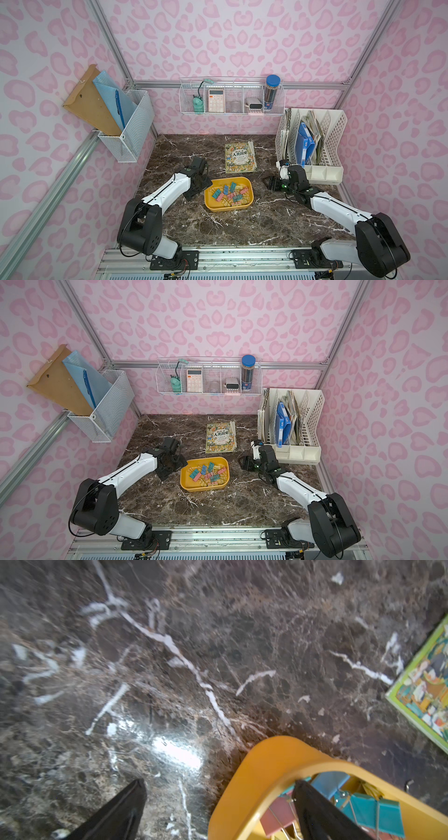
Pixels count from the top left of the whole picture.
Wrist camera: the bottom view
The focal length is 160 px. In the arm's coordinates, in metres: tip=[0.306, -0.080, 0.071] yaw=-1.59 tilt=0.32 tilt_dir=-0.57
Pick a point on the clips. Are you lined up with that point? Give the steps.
Clips: at (369, 812)
Going straight down, the gripper lands at: (208, 743)
Error right in the image ≈ 0.150 m
Error up in the image ≈ -0.061 m
Image right, in the arm's axes = (cos(yaw), sin(yaw)) = (cos(-1.59), sin(-1.59)) = (-0.019, -1.000)
Image up, in the arm's axes = (-sin(yaw), cos(yaw)) = (1.000, -0.019)
Move = error right × image right + error up × image up = 0.150 × (-0.019, -1.000) + (-0.061) × (1.000, -0.019) = (-0.064, -0.149) m
New position = tip + move = (0.306, -0.080) + (-0.064, -0.149) = (0.242, -0.229) m
Distance to move = √((-0.064)² + (-0.149)²) = 0.162 m
Lined up (within 0.02 m)? 0.162 ≥ 0.02, so no
